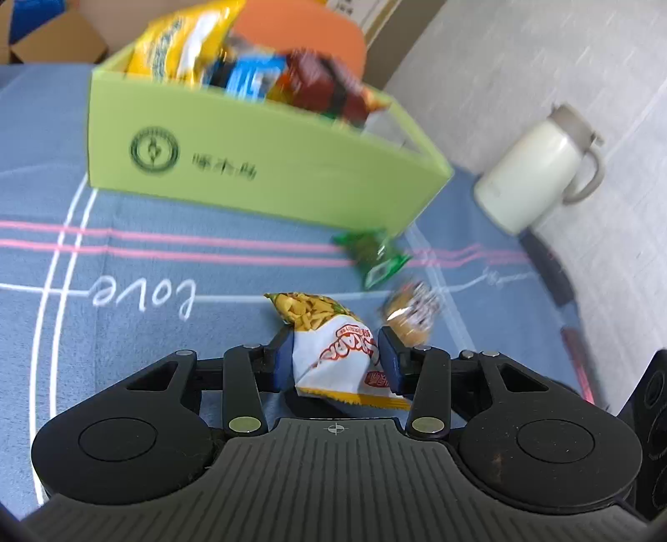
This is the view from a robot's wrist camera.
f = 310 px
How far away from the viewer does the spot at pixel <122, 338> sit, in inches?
Approx. 5.3 in
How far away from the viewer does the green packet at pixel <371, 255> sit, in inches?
Approx. 9.3 in
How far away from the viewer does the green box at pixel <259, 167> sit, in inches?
Approx. 7.9 in
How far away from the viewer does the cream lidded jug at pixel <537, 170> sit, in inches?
Approx. 17.2 in
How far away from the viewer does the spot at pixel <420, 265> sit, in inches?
Approx. 12.0 in
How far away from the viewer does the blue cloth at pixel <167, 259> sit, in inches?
Approx. 6.9 in
